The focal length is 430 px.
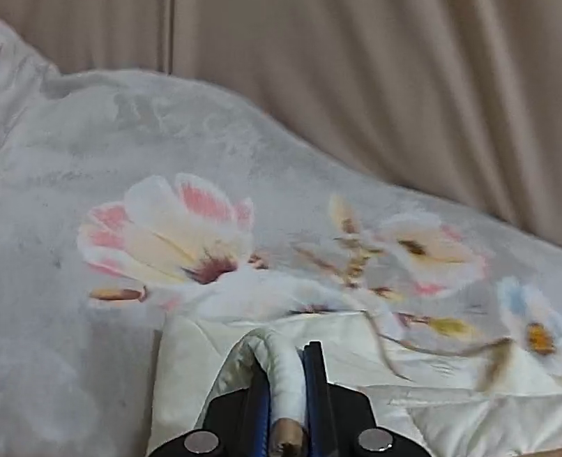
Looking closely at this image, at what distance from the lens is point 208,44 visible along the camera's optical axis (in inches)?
21.55

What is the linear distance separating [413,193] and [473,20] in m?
0.28

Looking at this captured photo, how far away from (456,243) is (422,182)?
11.4cm

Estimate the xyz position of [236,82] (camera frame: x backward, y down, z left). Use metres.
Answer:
(-0.578, -0.205, 0.062)

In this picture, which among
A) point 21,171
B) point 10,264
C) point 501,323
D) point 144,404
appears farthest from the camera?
point 501,323

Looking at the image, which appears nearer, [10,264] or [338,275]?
[10,264]

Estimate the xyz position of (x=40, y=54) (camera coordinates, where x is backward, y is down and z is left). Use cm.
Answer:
(-54.8, -27.2, 36.9)

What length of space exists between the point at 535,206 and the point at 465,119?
21.4 centimetres

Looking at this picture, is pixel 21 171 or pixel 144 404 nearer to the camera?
pixel 144 404

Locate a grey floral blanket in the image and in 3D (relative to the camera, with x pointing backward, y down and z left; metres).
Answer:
(10, 213), at (-0.381, -0.019, 0.279)

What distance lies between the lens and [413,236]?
0.56 meters

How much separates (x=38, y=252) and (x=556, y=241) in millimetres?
789

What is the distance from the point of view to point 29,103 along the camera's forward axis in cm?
49.0

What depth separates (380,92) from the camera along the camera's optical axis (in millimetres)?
546

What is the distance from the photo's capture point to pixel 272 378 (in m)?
0.10

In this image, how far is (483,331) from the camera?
47.1 cm

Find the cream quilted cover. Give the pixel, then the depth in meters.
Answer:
[533,422], 0.155 meters

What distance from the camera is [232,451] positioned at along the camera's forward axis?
0.07 metres

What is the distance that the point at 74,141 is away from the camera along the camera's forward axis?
1.540 feet
